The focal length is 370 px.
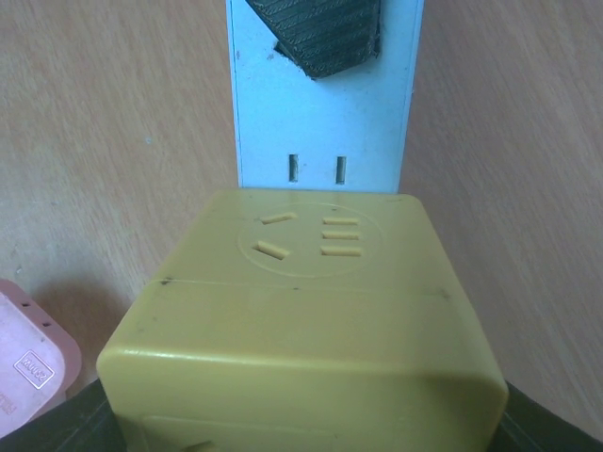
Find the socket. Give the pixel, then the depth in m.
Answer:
(311, 320), 0.064 m

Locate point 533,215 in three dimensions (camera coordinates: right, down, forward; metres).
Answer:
(0.157, -0.005, 0.245)

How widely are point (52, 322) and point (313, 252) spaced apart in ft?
0.48

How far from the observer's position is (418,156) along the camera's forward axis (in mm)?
240

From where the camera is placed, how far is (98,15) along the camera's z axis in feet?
0.73

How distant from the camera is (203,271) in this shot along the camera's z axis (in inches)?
2.97

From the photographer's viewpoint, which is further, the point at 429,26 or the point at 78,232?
the point at 429,26

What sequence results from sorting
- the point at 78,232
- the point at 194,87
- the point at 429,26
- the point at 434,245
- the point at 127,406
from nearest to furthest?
the point at 127,406
the point at 434,245
the point at 78,232
the point at 194,87
the point at 429,26

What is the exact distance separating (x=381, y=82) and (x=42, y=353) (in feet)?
0.55

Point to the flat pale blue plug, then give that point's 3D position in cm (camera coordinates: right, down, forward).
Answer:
(325, 114), at (0.8, -3.1, 10.6)

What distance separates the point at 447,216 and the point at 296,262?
18.5 centimetres

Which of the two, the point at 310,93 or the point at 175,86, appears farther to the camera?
the point at 175,86

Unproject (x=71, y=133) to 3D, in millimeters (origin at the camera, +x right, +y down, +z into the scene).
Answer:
(-131, -52, 211)

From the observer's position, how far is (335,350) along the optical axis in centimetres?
5.8

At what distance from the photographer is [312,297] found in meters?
0.07

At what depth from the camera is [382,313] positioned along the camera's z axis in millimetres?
66

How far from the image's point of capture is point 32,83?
212 millimetres

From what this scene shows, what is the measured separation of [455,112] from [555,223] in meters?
0.10

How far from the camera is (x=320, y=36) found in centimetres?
9.0
